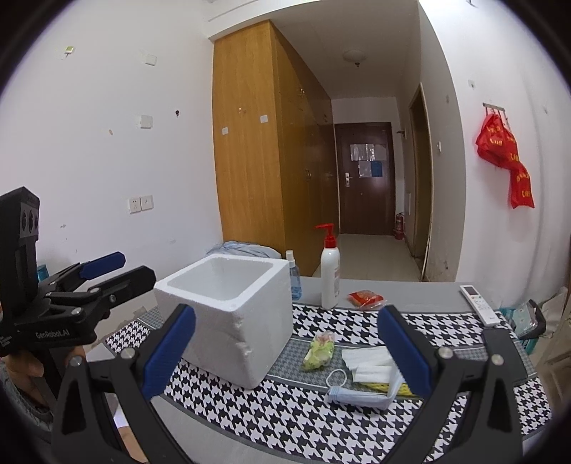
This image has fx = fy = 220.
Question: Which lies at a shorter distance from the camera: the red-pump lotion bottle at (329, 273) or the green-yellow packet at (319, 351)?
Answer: The green-yellow packet

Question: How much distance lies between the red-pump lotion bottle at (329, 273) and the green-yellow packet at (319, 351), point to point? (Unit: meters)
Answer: About 0.191 m

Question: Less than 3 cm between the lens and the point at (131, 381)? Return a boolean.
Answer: False

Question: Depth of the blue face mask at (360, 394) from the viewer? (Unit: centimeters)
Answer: About 22.3 cm

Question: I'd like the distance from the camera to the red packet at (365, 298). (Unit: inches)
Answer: About 19.2 in

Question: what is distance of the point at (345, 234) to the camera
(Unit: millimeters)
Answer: About 3982 mm

